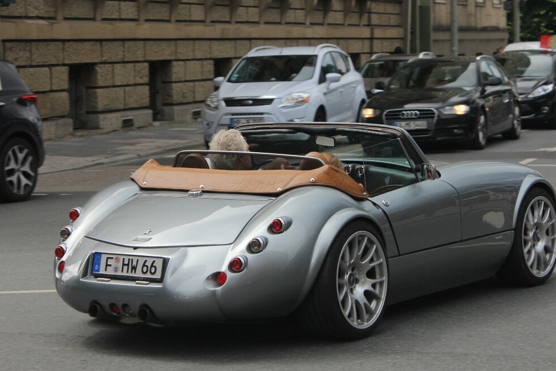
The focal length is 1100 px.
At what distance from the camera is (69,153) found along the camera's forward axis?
18.9 metres

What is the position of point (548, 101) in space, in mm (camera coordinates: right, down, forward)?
(5659, -1750, 22842)

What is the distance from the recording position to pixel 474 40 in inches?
1930

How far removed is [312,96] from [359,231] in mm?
13264

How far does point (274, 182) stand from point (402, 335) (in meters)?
1.07

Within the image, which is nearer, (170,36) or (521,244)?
(521,244)

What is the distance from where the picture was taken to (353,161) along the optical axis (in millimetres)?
6684

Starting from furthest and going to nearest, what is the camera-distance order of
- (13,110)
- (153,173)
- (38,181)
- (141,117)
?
1. (141,117)
2. (38,181)
3. (13,110)
4. (153,173)

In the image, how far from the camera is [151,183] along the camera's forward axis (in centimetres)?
609

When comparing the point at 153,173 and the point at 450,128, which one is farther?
the point at 450,128

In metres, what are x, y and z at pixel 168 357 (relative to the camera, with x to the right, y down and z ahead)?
(-0.54, 0.85, 5.44)

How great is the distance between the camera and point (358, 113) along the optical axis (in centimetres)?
2146

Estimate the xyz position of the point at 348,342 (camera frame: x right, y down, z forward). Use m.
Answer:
(0.37, 0.81, 5.65)

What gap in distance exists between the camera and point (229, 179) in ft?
19.2

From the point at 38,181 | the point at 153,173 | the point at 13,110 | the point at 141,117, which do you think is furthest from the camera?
the point at 141,117

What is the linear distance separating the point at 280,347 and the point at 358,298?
0.48 m

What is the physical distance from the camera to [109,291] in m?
5.41

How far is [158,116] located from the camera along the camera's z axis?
1023 inches

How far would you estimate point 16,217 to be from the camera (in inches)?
443

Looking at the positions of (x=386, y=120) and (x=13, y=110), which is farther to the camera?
(x=386, y=120)

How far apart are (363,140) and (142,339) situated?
6.10 feet

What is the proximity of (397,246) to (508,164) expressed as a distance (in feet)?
5.38

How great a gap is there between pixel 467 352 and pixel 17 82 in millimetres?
8687
